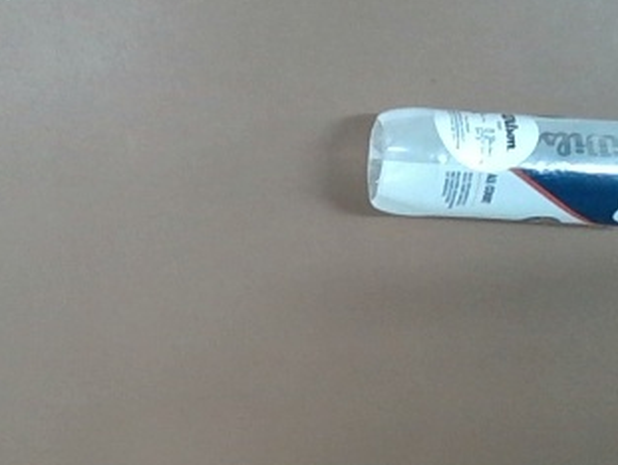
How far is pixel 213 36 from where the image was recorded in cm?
56.7

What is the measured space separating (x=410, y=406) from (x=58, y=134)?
351 millimetres

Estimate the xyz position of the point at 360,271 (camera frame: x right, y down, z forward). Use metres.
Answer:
(0.038, 0.030, 0.607)

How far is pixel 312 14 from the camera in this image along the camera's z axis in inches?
22.45

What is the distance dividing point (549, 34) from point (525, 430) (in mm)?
309

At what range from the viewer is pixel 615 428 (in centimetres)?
64.5

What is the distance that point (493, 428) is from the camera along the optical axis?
2.091 feet

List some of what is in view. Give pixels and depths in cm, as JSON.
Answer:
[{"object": "can", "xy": [535, 167], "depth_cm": 52.7}]

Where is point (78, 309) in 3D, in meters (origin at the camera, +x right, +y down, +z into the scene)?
(-0.183, 0.061, 0.595)

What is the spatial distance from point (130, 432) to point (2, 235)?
0.622ft

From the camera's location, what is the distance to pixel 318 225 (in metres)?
0.598

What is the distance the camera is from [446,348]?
0.623 meters

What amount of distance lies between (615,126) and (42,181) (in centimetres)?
41.4

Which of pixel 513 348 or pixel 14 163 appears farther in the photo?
pixel 513 348

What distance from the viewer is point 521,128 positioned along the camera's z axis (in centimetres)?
53.5

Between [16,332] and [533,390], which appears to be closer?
[16,332]

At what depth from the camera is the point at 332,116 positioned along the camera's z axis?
1.917 ft
